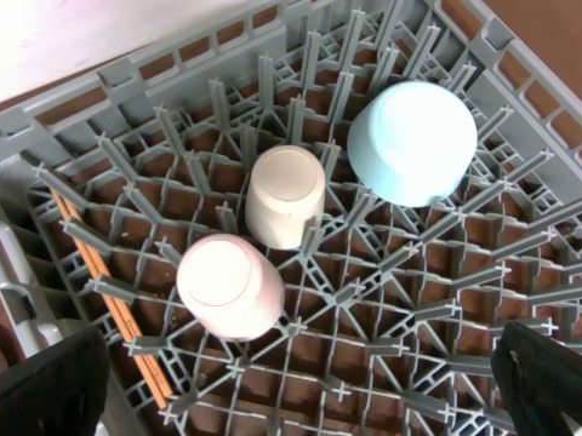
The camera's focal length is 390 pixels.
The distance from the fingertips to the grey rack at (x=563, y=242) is 40.1 centimetres.
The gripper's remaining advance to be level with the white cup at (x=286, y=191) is 20.7 centimetres.
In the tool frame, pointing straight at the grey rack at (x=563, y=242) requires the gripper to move down.
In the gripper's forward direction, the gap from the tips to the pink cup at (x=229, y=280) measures 14.0 centimetres.
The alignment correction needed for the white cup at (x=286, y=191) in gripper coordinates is 0.8 centimetres left and 3.6 centimetres down.
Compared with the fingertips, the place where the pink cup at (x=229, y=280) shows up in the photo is higher.
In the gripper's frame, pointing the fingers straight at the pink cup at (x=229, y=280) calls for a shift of 4.3 centimetres left and 7.1 centimetres down.
